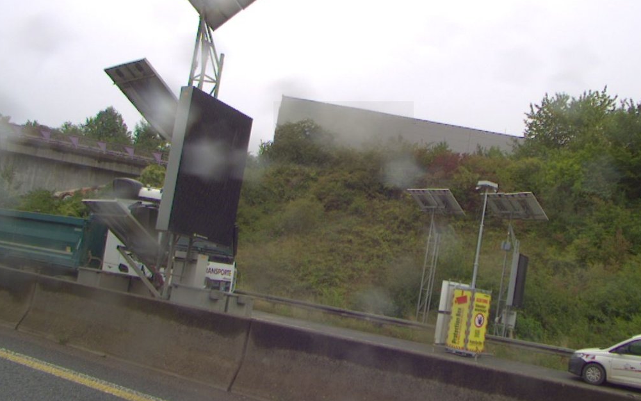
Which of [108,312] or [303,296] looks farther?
[303,296]

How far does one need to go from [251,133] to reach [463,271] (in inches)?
837

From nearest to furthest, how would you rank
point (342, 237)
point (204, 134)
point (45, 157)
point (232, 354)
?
point (232, 354)
point (204, 134)
point (342, 237)
point (45, 157)

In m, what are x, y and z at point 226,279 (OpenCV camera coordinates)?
(-2.07, 1.70, 13.98)

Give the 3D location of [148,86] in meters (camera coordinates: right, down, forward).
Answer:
(-2.73, -1.74, 10.49)

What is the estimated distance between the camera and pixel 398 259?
35.3m

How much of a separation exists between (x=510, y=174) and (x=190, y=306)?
3388cm

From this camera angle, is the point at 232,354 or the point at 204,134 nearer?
the point at 232,354

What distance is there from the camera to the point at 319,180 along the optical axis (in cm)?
4527

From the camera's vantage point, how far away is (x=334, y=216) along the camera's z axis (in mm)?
42263

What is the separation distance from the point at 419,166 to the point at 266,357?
123 feet

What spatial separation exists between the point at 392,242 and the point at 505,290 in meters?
12.3

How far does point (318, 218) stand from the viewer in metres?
40.3

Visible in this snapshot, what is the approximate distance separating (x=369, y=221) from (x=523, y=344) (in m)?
19.1

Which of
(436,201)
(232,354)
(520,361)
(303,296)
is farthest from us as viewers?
(303,296)

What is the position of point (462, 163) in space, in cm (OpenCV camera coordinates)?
(940, -229, 4153)

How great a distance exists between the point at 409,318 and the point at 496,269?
4.75m

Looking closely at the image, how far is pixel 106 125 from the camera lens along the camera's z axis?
72070mm

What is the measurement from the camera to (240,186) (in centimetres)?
1026

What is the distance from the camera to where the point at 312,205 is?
1627 inches

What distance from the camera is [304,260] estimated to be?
3540 cm

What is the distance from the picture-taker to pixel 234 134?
10.1m
